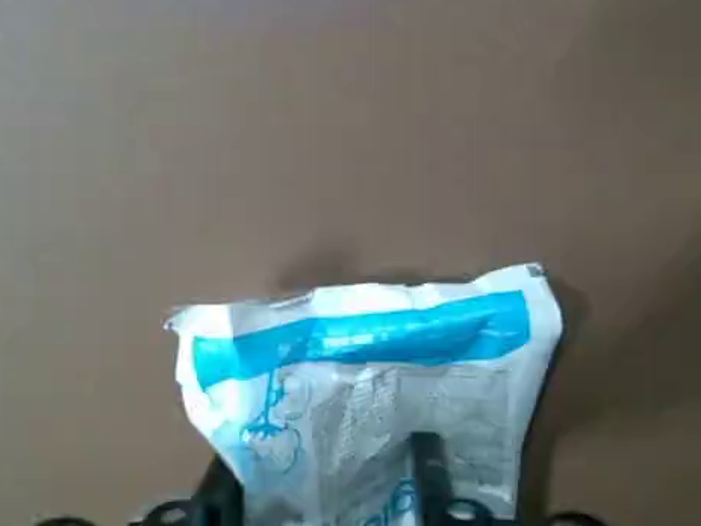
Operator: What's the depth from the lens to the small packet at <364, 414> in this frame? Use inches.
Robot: Roughly 5.1 in.
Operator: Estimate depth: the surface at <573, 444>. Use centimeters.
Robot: Roughly 16.8 cm.
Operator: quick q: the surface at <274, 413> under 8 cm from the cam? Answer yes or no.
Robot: No.
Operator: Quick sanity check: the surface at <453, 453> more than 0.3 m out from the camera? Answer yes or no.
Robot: No.
